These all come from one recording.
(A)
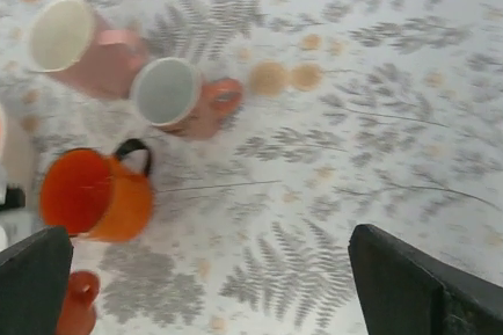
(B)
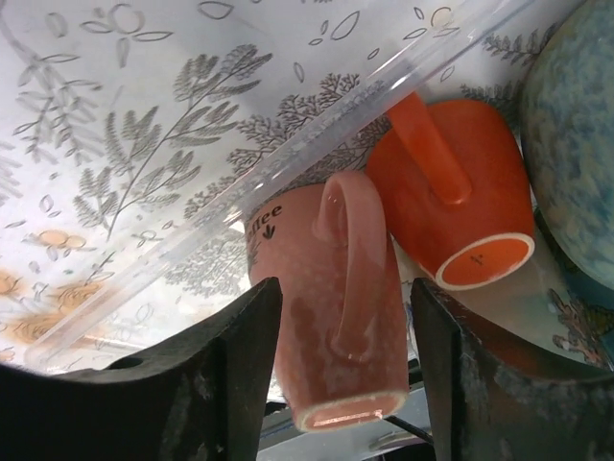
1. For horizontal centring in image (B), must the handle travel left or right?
left
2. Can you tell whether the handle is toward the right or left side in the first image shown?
left
